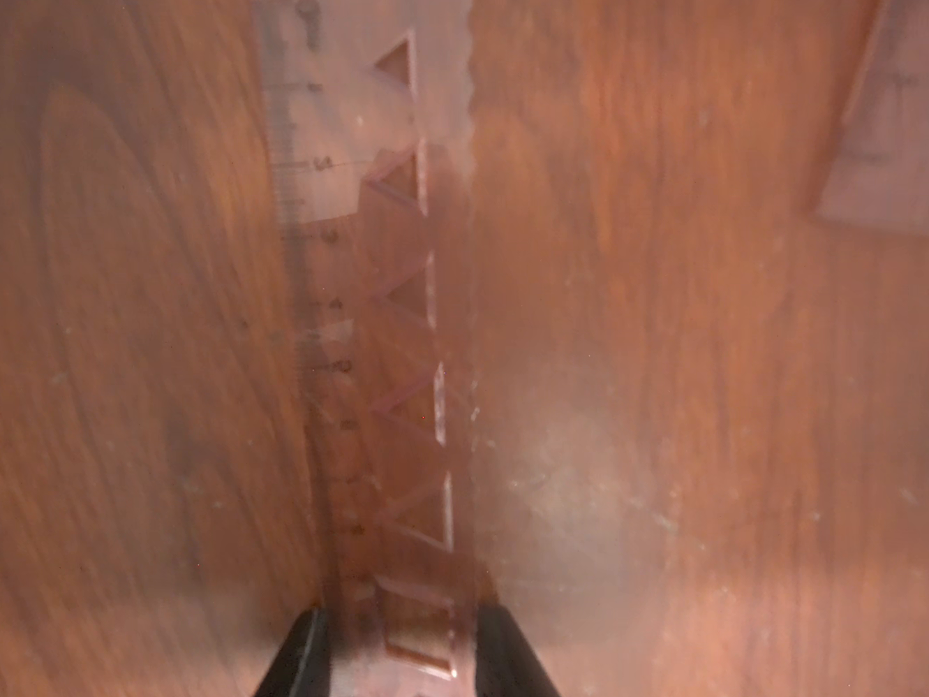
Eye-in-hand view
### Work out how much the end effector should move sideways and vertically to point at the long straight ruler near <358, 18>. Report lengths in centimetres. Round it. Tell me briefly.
1 centimeter to the left and 10 centimeters up, then it's aligned.

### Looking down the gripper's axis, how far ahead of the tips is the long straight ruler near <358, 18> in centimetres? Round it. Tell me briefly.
Around 2 centimeters to go.

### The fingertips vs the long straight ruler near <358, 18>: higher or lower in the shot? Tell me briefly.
In the shot, the fingertips appear lower than the long straight ruler near <358, 18>.

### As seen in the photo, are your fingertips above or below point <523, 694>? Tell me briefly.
In the photo, the fingertips are above point <523, 694>.

